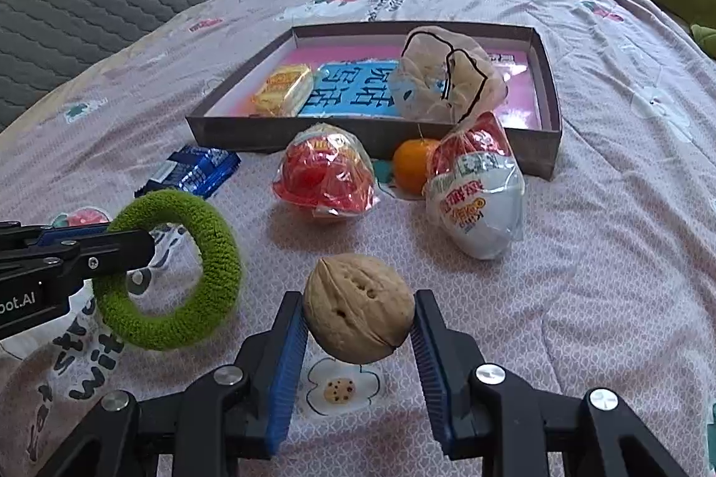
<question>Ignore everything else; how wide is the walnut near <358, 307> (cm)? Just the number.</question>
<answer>3.2</answer>
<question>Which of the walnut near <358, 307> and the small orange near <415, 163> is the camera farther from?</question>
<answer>small orange</answer>
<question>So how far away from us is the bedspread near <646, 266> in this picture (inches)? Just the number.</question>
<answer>6.5</answer>
